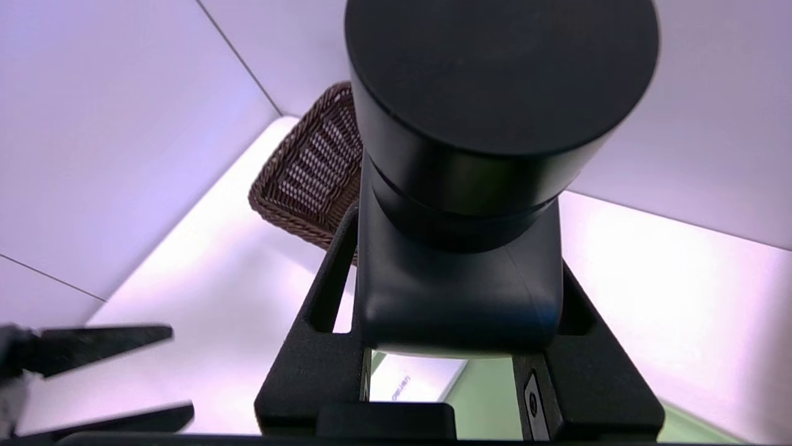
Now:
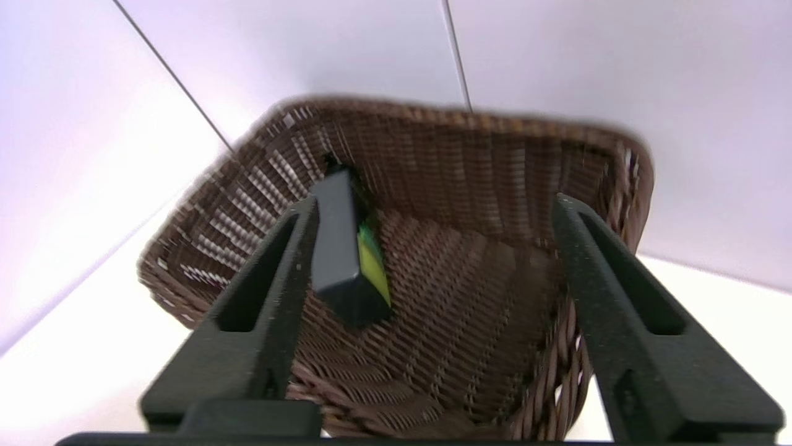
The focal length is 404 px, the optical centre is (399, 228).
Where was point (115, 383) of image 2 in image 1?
[213, 285]
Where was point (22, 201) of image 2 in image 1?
[132, 157]
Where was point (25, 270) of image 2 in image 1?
[135, 208]
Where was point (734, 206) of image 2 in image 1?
[624, 159]
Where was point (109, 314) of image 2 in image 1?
[196, 240]
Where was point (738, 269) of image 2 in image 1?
[634, 201]
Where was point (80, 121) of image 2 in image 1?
[166, 95]
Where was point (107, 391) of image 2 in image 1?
[209, 290]
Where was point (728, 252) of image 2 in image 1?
[626, 190]
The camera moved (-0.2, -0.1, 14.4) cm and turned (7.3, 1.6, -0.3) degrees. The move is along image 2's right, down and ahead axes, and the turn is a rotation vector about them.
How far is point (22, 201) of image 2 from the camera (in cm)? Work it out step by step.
Same point in image 1: (132, 157)
Lens distortion: small
Corrected for the turn = (132, 157) rotated by (-7.3, -1.6, 0.3) degrees = (120, 207)
Parallax in x = 120 − 22 = 98 px
Pixels from centre = 120 − 399 = -279 px
Depth = (focal length × move right − pixels from centre × move ahead) ÷ parallax = (404 × (-0.2) − (-279) × 14.4) ÷ 98 = (-80.8 − (-4017.6)) ÷ 98 = 3936.8 ÷ 98 = 40.2 cm
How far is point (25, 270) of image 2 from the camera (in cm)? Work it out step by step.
Same point in image 1: (135, 208)
Lens distortion: small
Corrected for the turn = (135, 208) rotated by (-7.3, -1.6, 0.3) degrees = (118, 258)
Parallax in x = 118 − 25 = 93 px
Pixels from centre = 118 − 399 = -281 px
Depth = (focal length × move right − pixels from centre × move ahead) ÷ parallax = (404 × (-0.2) − (-281) × 14.4) ÷ 93 = (-80.8 − (-4046.4)) ÷ 93 = 3965.6 ÷ 93 = 42.6 cm
